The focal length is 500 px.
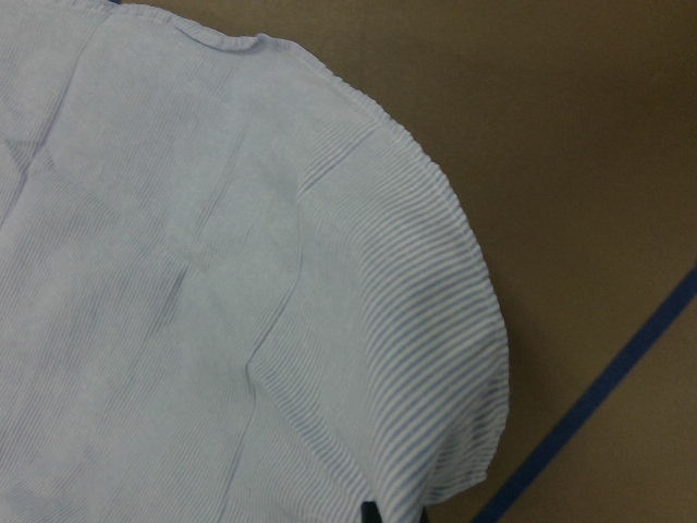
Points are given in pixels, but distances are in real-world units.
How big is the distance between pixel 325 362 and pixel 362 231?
2.48 inches

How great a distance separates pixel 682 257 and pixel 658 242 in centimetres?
1.4

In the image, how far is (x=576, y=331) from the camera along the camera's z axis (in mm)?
272

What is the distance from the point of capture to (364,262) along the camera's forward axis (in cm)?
20.8

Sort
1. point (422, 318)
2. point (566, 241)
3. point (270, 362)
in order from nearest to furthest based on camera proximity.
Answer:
point (422, 318) < point (270, 362) < point (566, 241)

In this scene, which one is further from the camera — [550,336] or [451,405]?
[550,336]

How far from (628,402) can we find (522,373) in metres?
0.055

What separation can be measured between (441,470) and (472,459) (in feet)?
0.071

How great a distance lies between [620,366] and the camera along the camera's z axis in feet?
0.874

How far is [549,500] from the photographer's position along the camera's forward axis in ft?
0.896

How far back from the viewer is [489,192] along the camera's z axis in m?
0.286

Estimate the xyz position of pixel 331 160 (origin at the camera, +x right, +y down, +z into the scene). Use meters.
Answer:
(-0.009, -0.051, 0.259)

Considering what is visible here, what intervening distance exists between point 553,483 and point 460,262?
155 millimetres

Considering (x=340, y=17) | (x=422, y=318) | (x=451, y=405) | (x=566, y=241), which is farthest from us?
(x=340, y=17)

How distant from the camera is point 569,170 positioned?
27.7 cm

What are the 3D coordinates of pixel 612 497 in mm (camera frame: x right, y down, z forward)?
(139, 126, 266)

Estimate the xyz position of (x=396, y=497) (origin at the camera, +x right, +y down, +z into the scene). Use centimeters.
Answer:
(1.4, 6.9, 14.5)

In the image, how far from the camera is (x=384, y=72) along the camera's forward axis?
0.301 meters

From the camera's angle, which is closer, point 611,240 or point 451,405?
point 451,405

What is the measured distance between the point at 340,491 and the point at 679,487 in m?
0.181

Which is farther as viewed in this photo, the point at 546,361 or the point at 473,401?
the point at 546,361

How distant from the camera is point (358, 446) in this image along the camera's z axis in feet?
0.570

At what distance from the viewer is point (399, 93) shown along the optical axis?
0.299 meters
